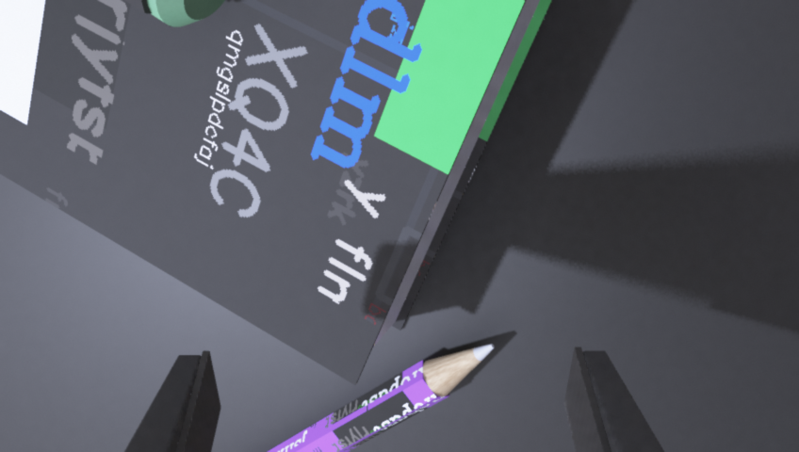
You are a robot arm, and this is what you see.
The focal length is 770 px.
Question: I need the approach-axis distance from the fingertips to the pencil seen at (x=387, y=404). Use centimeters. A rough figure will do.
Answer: Approximately 3 centimeters.

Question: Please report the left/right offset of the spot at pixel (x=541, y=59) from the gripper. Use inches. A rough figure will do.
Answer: About 1 inch to the right.

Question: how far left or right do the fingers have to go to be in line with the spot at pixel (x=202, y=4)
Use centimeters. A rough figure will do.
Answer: Maybe 3 centimeters to the left.

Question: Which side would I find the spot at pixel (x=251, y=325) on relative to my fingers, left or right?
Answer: left

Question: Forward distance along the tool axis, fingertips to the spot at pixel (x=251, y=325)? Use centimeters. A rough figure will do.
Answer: Looks like 5 centimeters.

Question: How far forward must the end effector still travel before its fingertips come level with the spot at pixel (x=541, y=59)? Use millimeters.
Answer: About 47 millimeters, forward only.

